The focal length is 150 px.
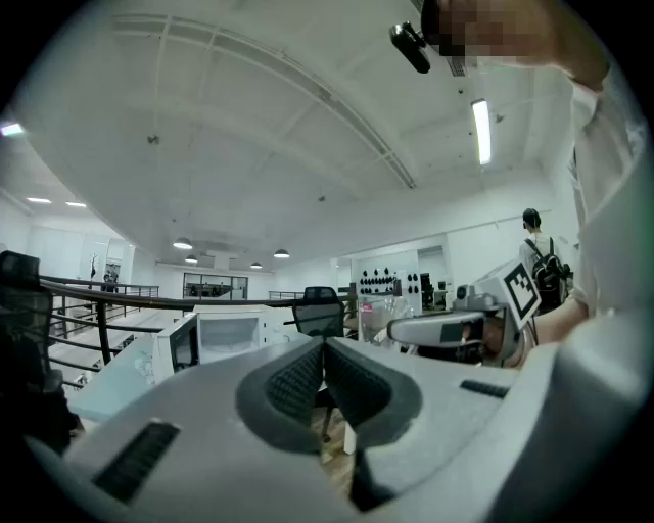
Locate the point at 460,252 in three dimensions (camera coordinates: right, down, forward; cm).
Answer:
(289.2, -16.5, 274.0)

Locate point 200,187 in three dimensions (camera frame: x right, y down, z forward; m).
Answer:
(-3.184, -1.842, 3.019)

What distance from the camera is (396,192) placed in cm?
363.2

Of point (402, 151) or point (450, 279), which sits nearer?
point (402, 151)

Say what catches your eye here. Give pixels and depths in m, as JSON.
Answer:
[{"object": "microwave", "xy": [227, 333], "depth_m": 0.780}]

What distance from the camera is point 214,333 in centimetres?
74.0

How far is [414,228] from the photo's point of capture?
337.4cm

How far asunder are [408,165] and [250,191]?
12.324 ft

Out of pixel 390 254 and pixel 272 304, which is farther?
pixel 390 254

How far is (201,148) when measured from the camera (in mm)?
2054

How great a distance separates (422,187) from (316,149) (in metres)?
2.632

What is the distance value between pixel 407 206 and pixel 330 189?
1.992 meters

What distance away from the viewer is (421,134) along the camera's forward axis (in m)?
1.997

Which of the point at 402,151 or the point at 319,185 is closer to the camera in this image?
the point at 402,151

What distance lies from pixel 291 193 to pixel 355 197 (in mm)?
1768

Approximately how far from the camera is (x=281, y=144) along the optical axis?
2268 mm

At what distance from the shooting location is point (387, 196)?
12.438 ft

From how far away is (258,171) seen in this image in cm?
296.5
